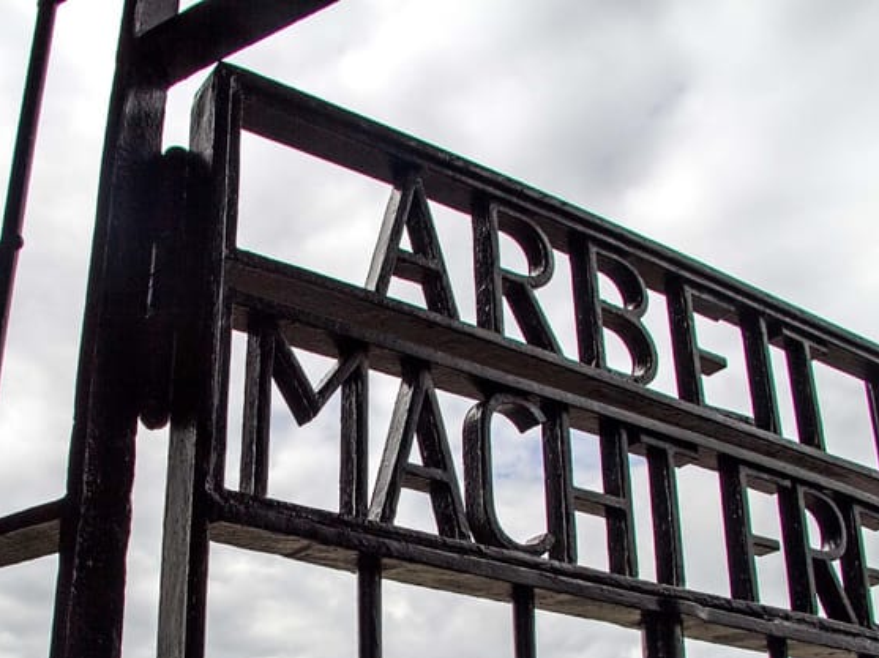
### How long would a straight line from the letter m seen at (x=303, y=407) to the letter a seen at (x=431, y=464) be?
About 14.6 cm

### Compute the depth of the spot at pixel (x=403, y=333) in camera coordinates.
About 119.1 cm

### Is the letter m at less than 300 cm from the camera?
Yes

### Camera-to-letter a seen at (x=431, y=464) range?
About 116.9 cm

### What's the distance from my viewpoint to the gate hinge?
About 105.1 cm

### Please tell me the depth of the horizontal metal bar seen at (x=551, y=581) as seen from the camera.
About 117.6 cm

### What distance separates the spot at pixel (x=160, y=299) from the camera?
About 104.1 cm

